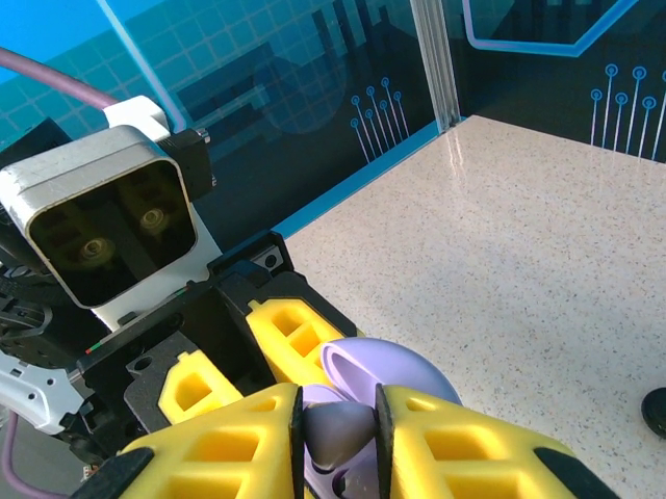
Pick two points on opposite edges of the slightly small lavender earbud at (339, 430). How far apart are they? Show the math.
True size ≈ 1.2 cm
Endpoints: (336, 403), (343, 462)
Apparent size = √((343 - 336)² + (462 - 403)²) = 59 px
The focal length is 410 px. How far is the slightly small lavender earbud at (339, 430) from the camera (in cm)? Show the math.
Depth = focal length × true size / apparent size = 410 × 1.2 / 59 = 8.3 cm
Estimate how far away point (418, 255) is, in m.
0.615
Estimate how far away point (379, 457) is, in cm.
8.7
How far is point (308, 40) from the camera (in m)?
0.704
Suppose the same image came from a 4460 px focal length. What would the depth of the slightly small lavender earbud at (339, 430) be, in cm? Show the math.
Depth = focal length × true size / apparent size = 4460 × 1.2 / 59 = 90.7 cm
